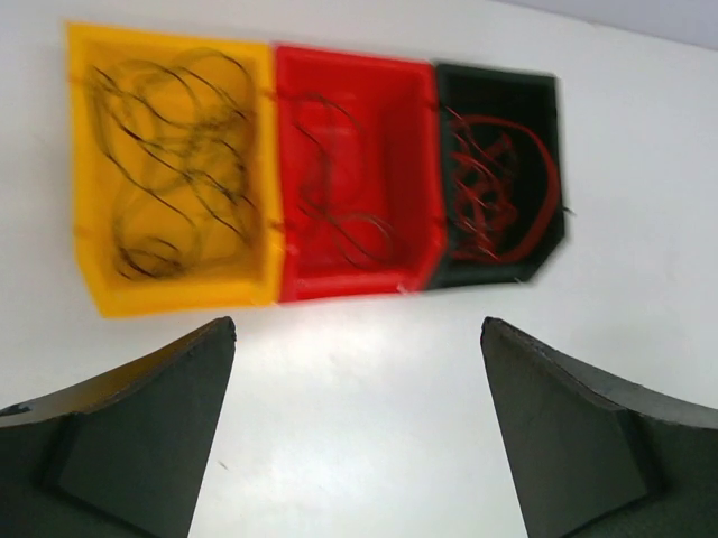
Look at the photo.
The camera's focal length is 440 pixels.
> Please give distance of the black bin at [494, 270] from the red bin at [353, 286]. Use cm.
Best guess: 13.0cm.
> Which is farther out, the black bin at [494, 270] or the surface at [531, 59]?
The surface at [531, 59] is farther.
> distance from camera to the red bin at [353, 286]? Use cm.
Somewhere near 34.4cm.
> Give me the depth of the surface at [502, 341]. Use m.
Around 0.129m.
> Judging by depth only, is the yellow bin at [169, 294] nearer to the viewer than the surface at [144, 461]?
Nope.
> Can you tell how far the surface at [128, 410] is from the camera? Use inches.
That's 3.2in.
